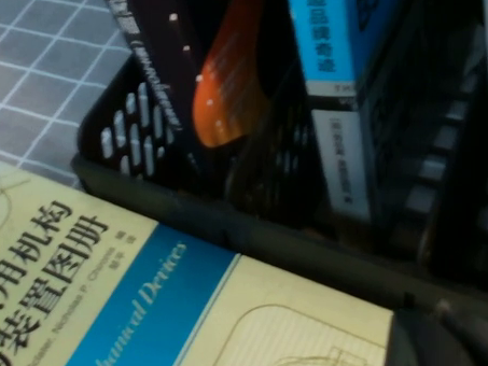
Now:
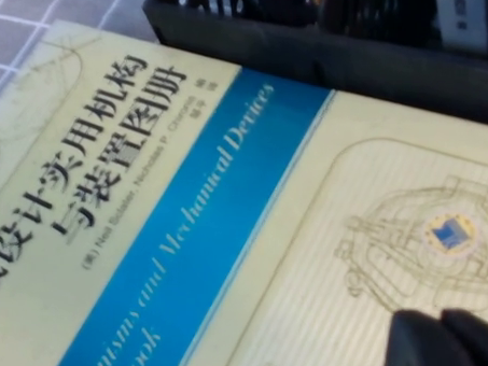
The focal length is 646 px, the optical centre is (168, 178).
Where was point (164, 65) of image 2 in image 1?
[87, 214]
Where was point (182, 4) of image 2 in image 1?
[107, 159]
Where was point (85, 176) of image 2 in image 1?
[5, 320]
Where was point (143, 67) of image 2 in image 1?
[68, 214]
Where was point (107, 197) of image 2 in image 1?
[25, 343]
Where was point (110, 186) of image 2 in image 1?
[29, 332]
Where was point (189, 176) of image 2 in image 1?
[105, 327]
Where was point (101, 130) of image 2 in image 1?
[25, 274]
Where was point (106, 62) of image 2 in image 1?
[33, 206]
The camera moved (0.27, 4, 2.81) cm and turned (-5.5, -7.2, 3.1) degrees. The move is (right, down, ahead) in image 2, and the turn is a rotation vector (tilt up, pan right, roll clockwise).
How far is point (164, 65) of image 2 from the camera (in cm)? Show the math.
Match in image 1: (87, 214)
Lens distortion: small
Corrected for the turn = (87, 214) rotated by (5.5, 7.2, -3.1) degrees = (169, 154)
Shift in y = 154 - 65 = 89 px
Pixels from centre = 154 - 178 = -24 px
Depth = (focal length × move down - pixels from centre × move ahead) / shift = (646 × 4 - (-24) × 2.81) / 89 = (2584 - (-67.44)) / 89 = 2651.44 / 89 = 29.8 cm
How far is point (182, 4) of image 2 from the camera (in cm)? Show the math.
Match in image 1: (107, 159)
Lens distortion: small
Corrected for the turn = (107, 159) rotated by (5.5, 7.2, -3.1) degrees = (186, 98)
Shift in y = 98 - 4 = 94 px
Pixels from centre = 98 - 178 = -80 px
Depth = (focal length × move down - pixels from centre × move ahead) / shift = (646 × 4 - (-80) × 2.81) / 94 = (2584 - (-224.8)) / 94 = 2808.8 / 94 = 29.9 cm
